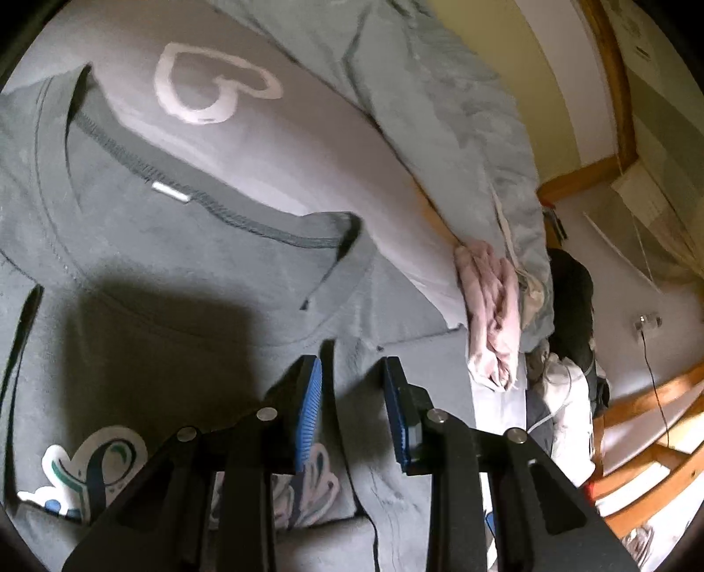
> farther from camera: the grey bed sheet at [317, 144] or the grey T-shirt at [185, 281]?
the grey bed sheet
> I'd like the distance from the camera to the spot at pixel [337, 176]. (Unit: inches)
around 8.2 in
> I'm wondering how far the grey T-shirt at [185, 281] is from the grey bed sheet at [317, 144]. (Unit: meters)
around 0.171 m
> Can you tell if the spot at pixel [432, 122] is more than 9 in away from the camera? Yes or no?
yes
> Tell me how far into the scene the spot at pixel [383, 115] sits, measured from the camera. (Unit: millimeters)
around 292 mm
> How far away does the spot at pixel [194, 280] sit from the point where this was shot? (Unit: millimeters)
around 94 mm
